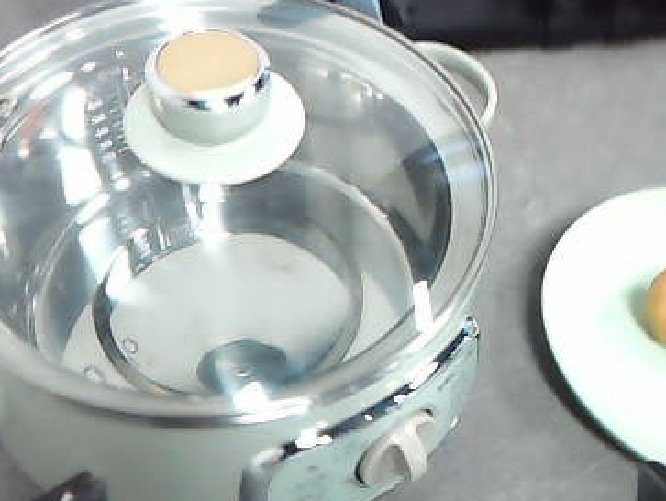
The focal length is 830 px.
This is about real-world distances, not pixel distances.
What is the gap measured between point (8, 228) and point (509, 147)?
13.18 inches

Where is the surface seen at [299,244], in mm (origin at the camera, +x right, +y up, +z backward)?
(-18, 3, -469)

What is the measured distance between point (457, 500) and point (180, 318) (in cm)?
16.9

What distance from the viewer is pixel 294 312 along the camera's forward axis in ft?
1.464

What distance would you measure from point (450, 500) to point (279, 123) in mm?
210

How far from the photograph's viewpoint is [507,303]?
1.613ft

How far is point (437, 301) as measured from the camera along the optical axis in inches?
13.22

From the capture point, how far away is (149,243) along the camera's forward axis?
1.490 ft

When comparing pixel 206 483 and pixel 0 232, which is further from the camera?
pixel 0 232

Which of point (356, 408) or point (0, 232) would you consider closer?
point (356, 408)

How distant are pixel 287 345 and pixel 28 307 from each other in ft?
0.413

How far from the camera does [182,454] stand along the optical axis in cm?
30.0

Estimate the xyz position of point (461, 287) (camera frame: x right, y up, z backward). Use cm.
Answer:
(5.2, -1.5, -33.4)

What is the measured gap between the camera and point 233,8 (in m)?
0.433

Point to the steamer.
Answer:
(204, 243)

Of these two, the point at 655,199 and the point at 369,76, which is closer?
the point at 369,76

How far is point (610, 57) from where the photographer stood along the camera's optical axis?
2.085 feet

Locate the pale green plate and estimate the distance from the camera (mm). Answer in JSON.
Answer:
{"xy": [608, 334], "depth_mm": 477}

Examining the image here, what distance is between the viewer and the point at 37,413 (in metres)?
0.306
